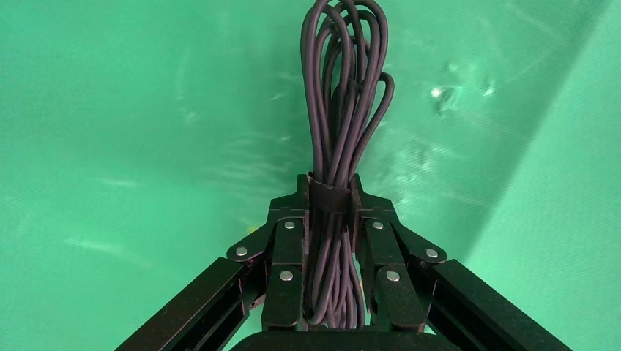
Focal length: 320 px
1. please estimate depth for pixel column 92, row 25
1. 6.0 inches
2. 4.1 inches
1.
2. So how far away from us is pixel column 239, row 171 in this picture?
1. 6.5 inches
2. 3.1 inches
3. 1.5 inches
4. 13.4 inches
1.
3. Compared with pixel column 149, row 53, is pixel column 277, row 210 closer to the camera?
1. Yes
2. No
1.
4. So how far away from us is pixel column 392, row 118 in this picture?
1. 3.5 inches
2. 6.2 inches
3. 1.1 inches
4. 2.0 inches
2.
